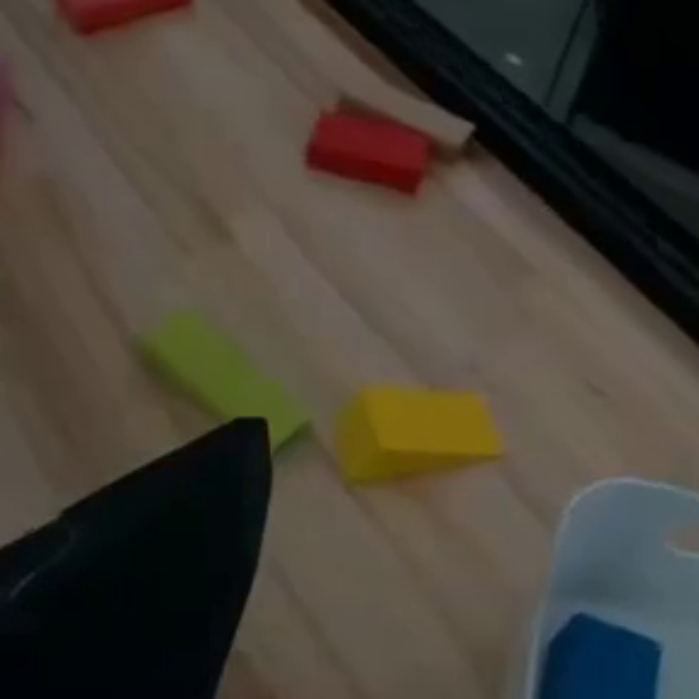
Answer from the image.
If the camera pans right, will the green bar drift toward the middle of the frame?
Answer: no
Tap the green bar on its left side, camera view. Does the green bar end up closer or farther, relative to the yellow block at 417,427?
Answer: closer
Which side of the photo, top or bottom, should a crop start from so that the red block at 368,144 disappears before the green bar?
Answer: top
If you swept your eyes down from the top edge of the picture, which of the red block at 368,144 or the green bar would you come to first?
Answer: the red block
